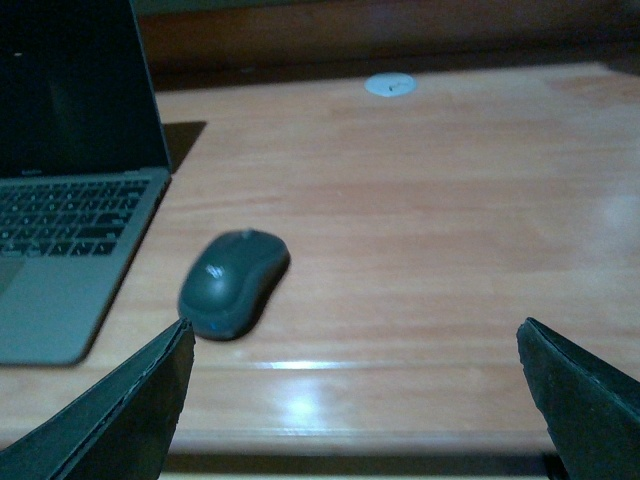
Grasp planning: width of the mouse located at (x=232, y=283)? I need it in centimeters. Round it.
I'd put it at 6 cm.
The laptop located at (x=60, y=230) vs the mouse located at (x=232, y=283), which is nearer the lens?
That's the mouse.
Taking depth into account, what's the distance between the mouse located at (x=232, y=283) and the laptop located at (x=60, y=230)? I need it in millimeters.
Around 195 mm.
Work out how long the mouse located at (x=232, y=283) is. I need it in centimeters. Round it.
Approximately 9 cm.
